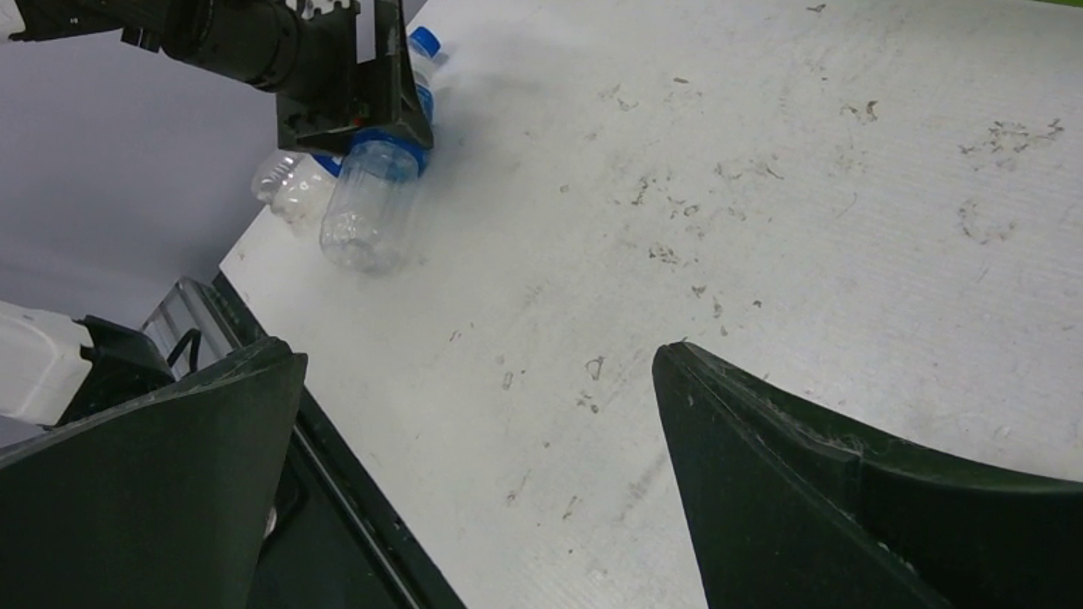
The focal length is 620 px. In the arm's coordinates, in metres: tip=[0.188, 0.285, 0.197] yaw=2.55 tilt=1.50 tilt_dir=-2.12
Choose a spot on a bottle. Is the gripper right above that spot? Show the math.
Bottle: pixel (366, 221)
Going straight down, the gripper lands at: (717, 515)
Gap right in the picture: about -0.226 m
Gap up in the picture: about 0.260 m
Picture right, in the arm's axes = (cos(yaw), sin(yaw)) = (cos(2.55), sin(2.55)) = (-0.830, 0.558)
Picture up, in the arm's axes = (-sin(yaw), cos(yaw)) = (-0.558, -0.830)
Move = gap right * picture right + gap up * picture up = -0.226 * (-0.830, 0.558) + 0.260 * (-0.558, -0.830) = (0.042, -0.342) m
New position = tip + move = (0.188, 0.285) + (0.042, -0.342) = (0.230, -0.057) m
Length of the move = sqrt(0.042^2 + (-0.342)^2) = 0.345 m
Lined up (within 0.02 m)? 0.345 >= 0.02, so no
